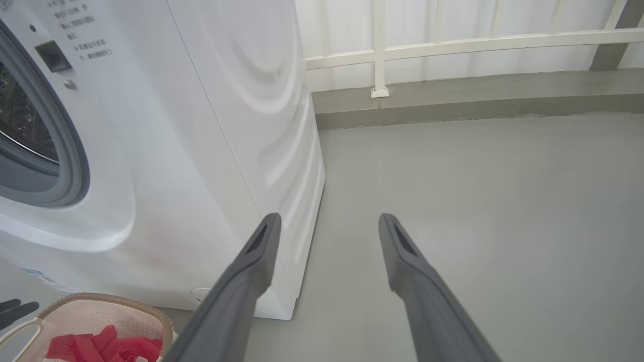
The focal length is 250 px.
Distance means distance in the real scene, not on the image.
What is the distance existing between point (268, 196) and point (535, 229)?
589mm

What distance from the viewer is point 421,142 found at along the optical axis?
883mm

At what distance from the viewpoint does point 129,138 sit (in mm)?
211

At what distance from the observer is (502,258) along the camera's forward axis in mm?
499

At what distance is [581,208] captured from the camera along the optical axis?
556 mm

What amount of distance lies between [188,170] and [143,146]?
4.2 cm

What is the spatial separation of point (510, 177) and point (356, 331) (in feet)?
1.971

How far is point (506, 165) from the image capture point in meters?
0.714

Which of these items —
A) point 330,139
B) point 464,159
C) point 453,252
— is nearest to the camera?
point 453,252

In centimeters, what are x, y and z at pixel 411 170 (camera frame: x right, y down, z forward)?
(28.6, -9.6, 77.5)

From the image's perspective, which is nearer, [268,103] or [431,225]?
[268,103]

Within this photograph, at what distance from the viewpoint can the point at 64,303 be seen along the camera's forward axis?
41.4cm

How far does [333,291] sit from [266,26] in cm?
48.1

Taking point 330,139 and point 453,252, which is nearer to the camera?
point 453,252

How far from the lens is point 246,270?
77 millimetres

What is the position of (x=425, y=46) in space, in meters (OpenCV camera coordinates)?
(0.405, -0.590, 0.929)

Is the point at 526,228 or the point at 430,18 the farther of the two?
the point at 430,18

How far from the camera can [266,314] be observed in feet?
1.448

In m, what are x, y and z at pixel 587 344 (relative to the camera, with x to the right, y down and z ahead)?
(0.424, 0.228, 0.360)

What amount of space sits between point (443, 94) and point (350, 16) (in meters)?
0.475

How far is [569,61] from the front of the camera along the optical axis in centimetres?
93.2

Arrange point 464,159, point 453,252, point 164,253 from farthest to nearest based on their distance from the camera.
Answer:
point 464,159 > point 453,252 > point 164,253

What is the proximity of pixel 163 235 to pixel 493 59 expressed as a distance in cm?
130.6
